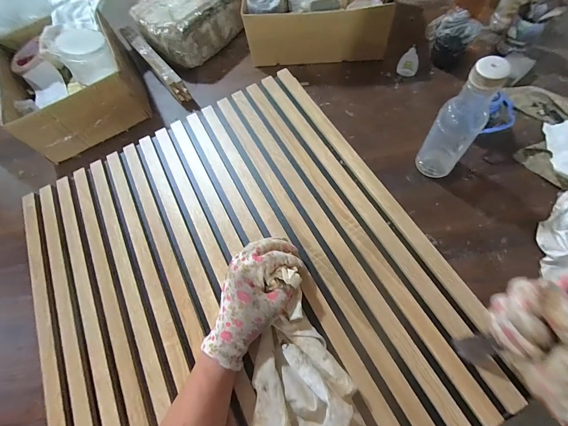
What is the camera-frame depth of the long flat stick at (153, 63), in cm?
69.2
